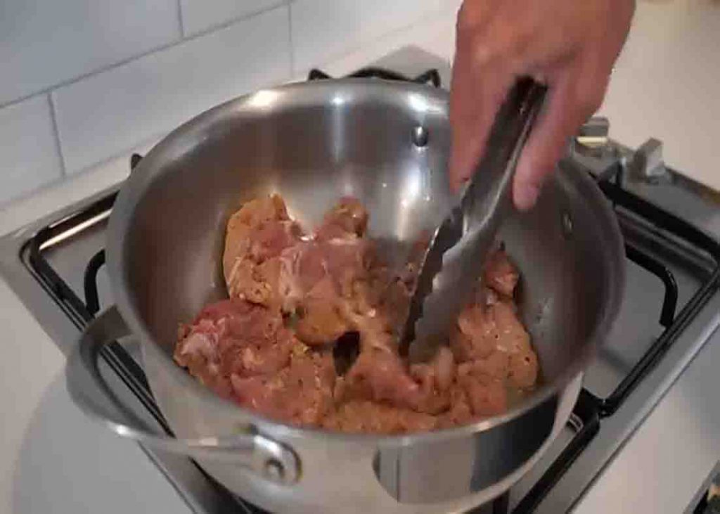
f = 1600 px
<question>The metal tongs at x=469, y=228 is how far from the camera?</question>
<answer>79.7 centimetres.</answer>
